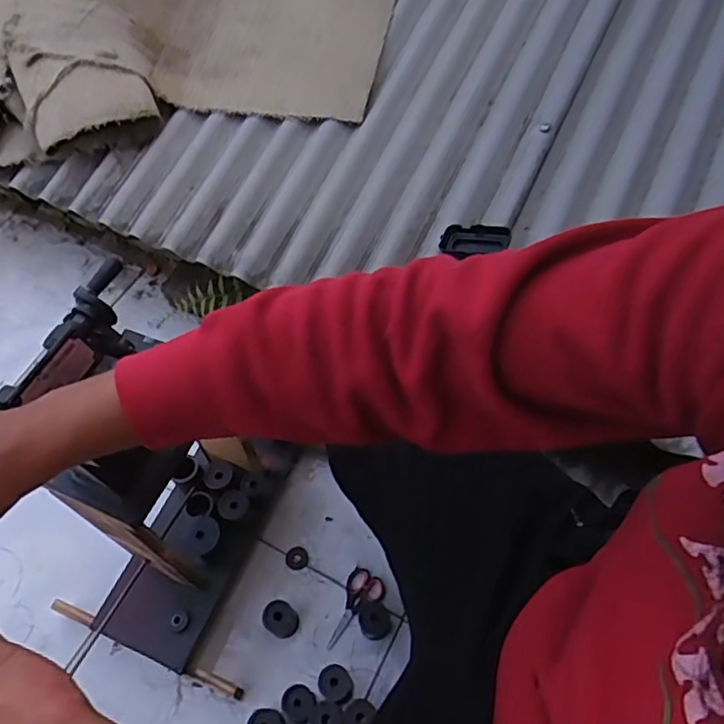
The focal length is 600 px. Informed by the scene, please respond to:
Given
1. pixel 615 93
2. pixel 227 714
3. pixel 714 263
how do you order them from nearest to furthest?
pixel 714 263 < pixel 227 714 < pixel 615 93

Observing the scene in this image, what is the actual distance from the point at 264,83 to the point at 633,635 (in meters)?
1.16

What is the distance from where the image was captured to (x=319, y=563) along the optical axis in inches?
36.88

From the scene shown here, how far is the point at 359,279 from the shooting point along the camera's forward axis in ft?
1.35

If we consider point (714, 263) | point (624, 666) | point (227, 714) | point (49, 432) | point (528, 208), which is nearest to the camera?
point (714, 263)

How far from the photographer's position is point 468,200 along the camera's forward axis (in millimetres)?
1020

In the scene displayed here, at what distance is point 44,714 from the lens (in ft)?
1.25

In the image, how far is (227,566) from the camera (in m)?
0.90

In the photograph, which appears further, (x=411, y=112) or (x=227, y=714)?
(x=411, y=112)

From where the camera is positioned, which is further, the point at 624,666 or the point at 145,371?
the point at 145,371

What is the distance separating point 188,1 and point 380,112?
0.53 m

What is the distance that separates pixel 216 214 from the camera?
1.10m

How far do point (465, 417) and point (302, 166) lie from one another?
33.49 inches

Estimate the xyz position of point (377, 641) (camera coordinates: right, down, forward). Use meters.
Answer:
(0.022, 0.407, 0.866)

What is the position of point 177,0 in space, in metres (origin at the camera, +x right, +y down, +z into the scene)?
(-0.382, -0.747, 1.239)

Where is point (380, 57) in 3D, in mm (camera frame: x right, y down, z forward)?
(36, -596, 1174)

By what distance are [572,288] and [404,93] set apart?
899 millimetres

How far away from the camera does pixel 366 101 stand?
115.4 cm

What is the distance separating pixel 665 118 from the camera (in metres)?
1.06

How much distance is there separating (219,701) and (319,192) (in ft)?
2.86

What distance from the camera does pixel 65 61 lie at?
3.700 ft

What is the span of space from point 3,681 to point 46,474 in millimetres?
155
